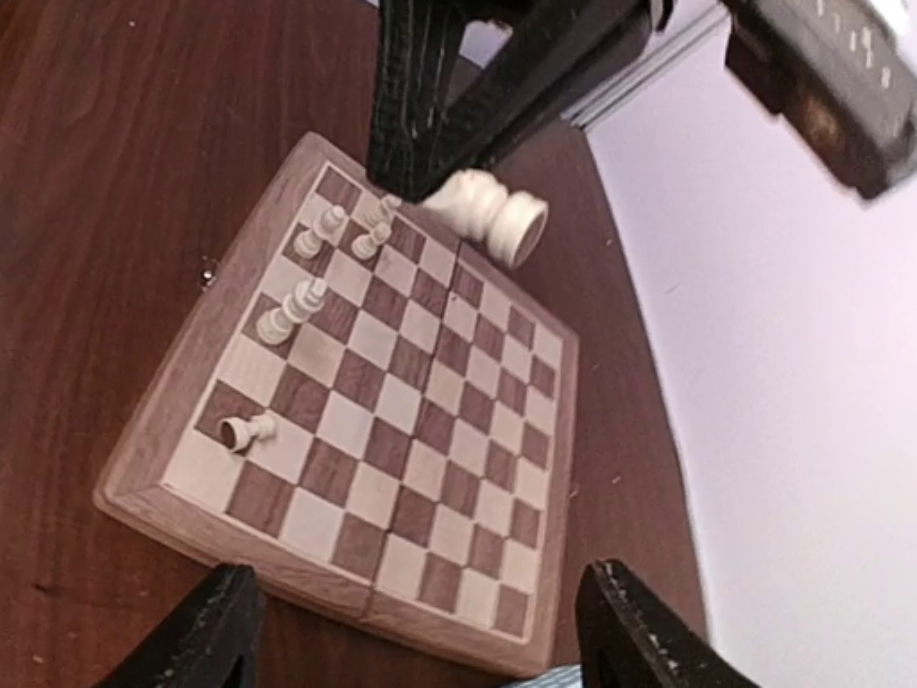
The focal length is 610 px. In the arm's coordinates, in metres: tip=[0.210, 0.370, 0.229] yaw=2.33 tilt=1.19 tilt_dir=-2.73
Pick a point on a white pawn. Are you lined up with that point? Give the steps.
White pawn: pixel (303, 300)
Where the gripper would land, going straight down: (112, 615)
Offset right in the picture ≈ 0.046 m
Offset up in the picture ≈ 0.156 m
Picture right, in the arm's axes = (cos(yaw), sin(yaw)) = (cos(2.33), sin(2.33)) = (-0.688, 0.725)
Picture up, in the arm's axes = (-sin(yaw), cos(yaw)) = (-0.725, -0.688)
Move = offset right * picture right + offset up * picture up = 0.046 * (-0.688, 0.725) + 0.156 * (-0.725, -0.688) = (-0.145, -0.074) m
Goal = tip + move = (0.210, 0.370) + (-0.145, -0.074) = (0.065, 0.296) m
Distance to move = sqrt((-0.145)^2 + (-0.074)^2) = 0.163 m
Lined up (within 0.02 m)? 0.163 >= 0.02, so no
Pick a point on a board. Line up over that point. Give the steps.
Board: pixel (398, 509)
Where the gripper would land, going straight down: (112, 615)
Offset right in the picture ≈ 0.139 m
Offset up in the picture ≈ 0.077 m
Picture right, in the arm's axes = (cos(yaw), sin(yaw)) = (cos(2.33), sin(2.33)) = (-0.688, 0.725)
Picture up, in the arm's axes = (-sin(yaw), cos(yaw)) = (-0.725, -0.688)
Move = offset right * picture right + offset up * picture up = 0.139 * (-0.688, 0.725) + 0.077 * (-0.725, -0.688) = (-0.151, 0.048) m
Goal = tip + move = (0.210, 0.370) + (-0.151, 0.048) = (0.059, 0.418) m
Distance to move = sqrt((-0.151)^2 + 0.048^2) = 0.158 m
Lined up before the move (within 0.02 m)? 0.158 >= 0.02, so no
